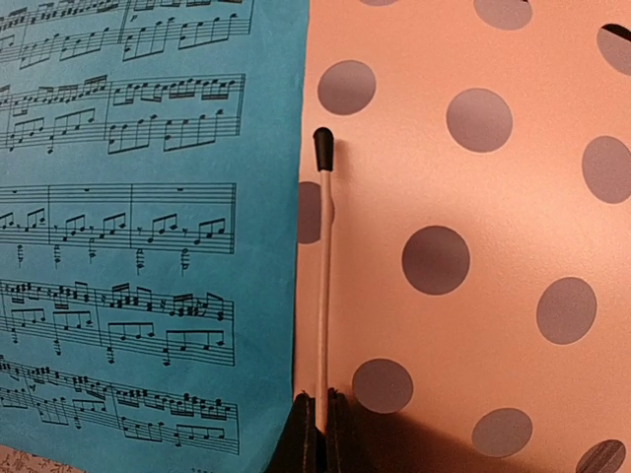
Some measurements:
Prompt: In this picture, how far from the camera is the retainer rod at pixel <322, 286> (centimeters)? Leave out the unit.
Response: 9.3

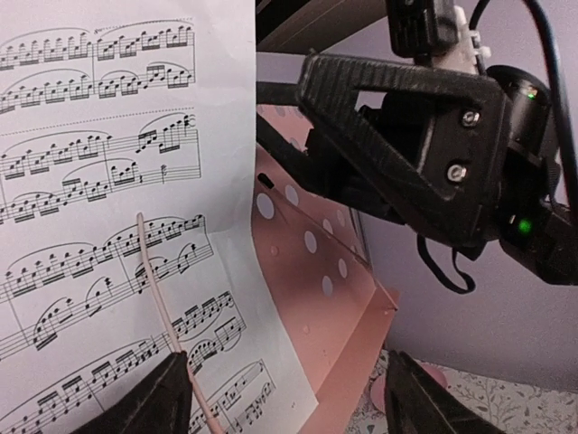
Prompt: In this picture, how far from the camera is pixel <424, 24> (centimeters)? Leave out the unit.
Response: 12.8

